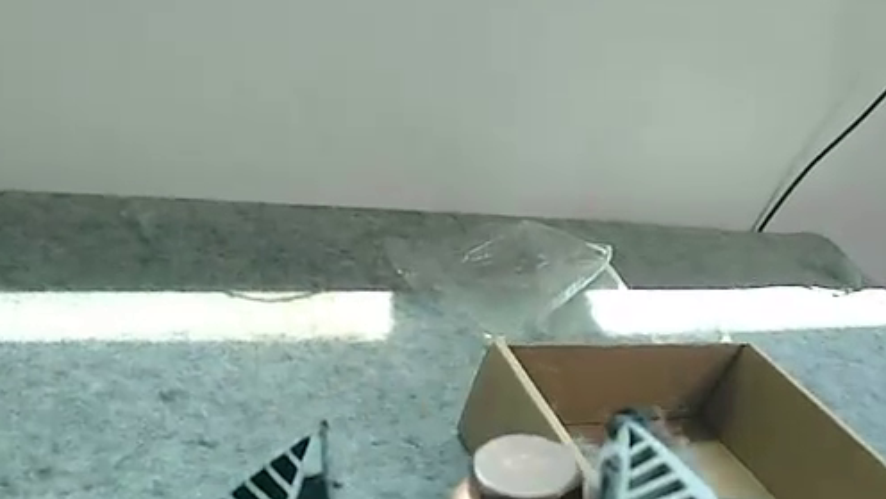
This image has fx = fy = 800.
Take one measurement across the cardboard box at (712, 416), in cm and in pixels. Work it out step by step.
True span: about 16.9 cm
Edges: (478, 372), (871, 447)
Apparent span = sqrt((871 - 478)^2 + (447 - 372)^2) = 400 px
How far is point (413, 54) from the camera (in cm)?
48.3
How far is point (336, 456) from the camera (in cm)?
33.1
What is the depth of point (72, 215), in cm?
43.4
